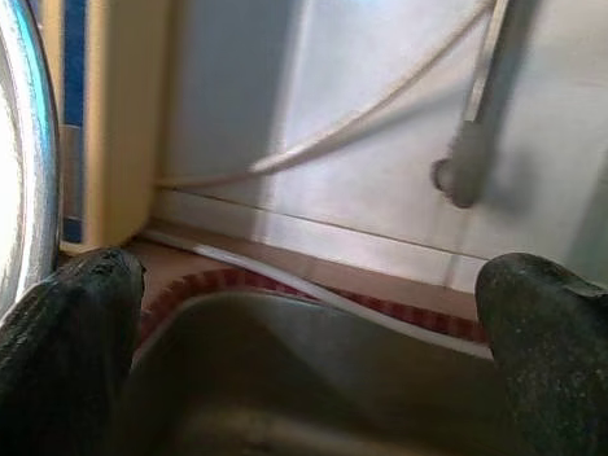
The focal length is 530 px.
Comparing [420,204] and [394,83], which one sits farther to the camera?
[420,204]

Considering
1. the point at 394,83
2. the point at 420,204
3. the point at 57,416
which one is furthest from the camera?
the point at 420,204

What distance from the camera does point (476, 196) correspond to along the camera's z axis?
43.2 cm

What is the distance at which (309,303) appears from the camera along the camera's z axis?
454mm

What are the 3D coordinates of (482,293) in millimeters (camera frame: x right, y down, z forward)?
(35, 13, 104)

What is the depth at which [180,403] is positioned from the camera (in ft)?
1.432

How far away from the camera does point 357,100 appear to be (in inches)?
19.24

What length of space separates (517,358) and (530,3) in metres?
0.441

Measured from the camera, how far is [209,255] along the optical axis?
474mm

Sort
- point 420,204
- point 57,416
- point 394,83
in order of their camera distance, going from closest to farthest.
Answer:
point 57,416, point 394,83, point 420,204

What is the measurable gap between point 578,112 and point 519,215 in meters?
0.100

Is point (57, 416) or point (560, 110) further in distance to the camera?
point (560, 110)

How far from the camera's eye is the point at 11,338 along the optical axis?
62mm

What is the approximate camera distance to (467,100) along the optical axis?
1.510 feet

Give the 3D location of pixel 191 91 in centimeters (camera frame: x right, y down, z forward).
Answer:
(-11.1, -13.3, 50.6)

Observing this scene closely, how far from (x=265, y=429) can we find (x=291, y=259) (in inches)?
6.40

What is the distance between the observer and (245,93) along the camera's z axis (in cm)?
50.0

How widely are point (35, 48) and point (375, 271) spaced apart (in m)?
0.447

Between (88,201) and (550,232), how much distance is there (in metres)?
0.406

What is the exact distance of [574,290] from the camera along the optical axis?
0.264ft

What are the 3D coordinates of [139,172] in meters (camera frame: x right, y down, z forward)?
(-0.138, -0.046, 0.429)

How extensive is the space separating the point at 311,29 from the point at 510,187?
23.1 cm
